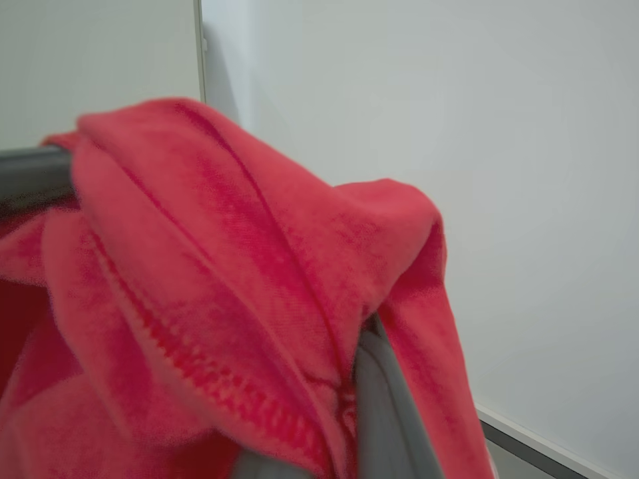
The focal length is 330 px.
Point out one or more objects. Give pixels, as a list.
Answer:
- clothing (219, 280)

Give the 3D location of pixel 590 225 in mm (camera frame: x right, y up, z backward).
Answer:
(386, 22, -432)

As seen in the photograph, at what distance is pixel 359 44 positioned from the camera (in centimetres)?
62.9

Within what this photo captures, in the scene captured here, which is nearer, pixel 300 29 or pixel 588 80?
pixel 588 80

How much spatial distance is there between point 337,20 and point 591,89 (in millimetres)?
462

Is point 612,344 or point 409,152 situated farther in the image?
point 409,152

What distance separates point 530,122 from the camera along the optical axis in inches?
18.11

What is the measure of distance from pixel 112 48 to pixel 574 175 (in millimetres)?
735

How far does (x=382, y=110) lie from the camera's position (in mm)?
628

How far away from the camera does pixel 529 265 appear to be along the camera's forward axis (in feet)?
1.648

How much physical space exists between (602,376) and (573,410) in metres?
0.088

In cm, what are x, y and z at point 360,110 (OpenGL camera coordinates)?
(8.2, 25.5, -66.3)

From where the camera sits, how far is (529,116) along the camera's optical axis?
45.8 cm

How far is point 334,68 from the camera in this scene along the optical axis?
68.4cm

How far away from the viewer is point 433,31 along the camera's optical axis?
52.8 cm

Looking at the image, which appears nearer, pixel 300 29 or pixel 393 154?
pixel 393 154

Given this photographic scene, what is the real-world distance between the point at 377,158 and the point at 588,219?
373 mm

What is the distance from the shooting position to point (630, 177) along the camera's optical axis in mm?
390
